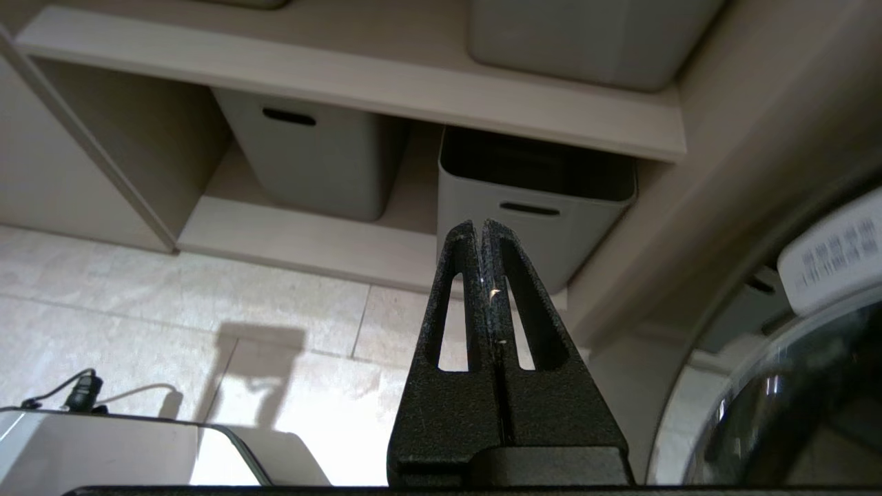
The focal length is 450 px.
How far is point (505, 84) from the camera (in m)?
0.492
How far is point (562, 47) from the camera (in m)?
0.460
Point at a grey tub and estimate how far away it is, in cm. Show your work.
Location: (533, 200)
Edges: (437, 198), (612, 228)
Apparent size = √((612 - 437)² + (228 - 198)²) = 178 px
True size ≈ 23.7 cm
Distance = focal length · true size / apparent size = 450 · 23.7 / 178 = 59.9 cm
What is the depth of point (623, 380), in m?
0.516
